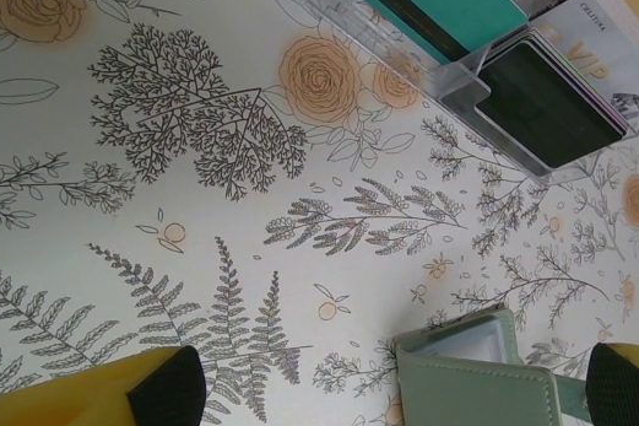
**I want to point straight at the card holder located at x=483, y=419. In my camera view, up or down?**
down

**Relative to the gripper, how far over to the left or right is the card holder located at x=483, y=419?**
right: 1.5 in

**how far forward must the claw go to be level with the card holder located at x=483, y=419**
2.5 in

